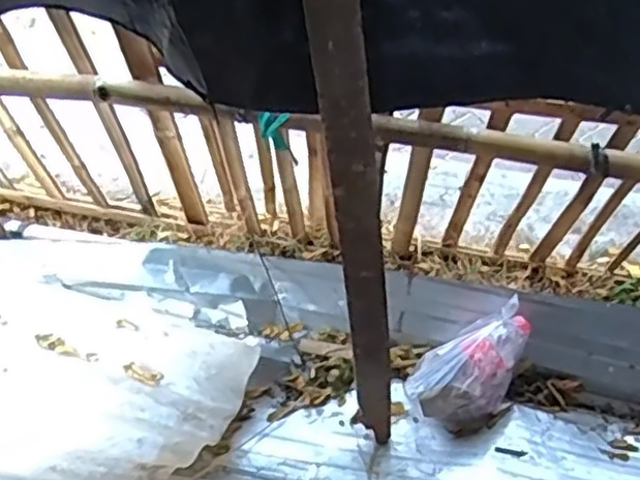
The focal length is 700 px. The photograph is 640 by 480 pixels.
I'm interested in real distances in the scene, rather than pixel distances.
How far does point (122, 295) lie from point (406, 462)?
1.917ft

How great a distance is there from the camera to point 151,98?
1023mm

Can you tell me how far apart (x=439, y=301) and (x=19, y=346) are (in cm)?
74.1

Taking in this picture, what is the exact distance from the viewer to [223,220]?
4.661ft

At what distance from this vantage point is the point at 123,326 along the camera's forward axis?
125.0 cm

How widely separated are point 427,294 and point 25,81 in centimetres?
71.1

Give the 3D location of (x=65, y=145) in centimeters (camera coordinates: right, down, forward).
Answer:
(-45.2, -16.8, 126.3)

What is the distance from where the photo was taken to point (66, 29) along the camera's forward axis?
1.003 meters

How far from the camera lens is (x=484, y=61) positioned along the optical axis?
73.6 centimetres

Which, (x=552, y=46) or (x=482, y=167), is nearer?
(x=552, y=46)

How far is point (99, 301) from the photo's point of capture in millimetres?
1287

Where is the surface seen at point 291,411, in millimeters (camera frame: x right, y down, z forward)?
(-49, 291, 1191)

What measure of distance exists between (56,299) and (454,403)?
2.405 feet

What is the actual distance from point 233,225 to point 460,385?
22.31 inches

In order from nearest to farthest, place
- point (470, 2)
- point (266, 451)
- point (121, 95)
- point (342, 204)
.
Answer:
1. point (470, 2)
2. point (342, 204)
3. point (121, 95)
4. point (266, 451)

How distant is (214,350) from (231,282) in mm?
119

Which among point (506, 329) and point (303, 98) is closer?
point (303, 98)

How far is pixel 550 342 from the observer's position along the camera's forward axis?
46.57 inches

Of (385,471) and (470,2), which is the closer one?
(470,2)

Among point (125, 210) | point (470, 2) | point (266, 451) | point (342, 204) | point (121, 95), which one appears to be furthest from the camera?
point (125, 210)

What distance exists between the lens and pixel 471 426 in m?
1.139

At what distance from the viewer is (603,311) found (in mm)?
1155

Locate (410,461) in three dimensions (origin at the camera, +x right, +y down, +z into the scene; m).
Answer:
(0.143, 0.349, 1.096)
